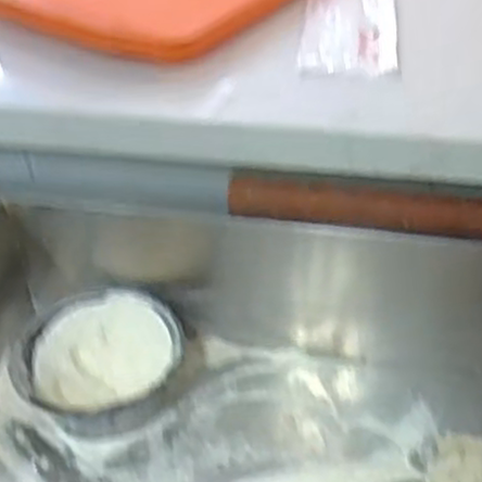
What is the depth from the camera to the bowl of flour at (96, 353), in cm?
80.7
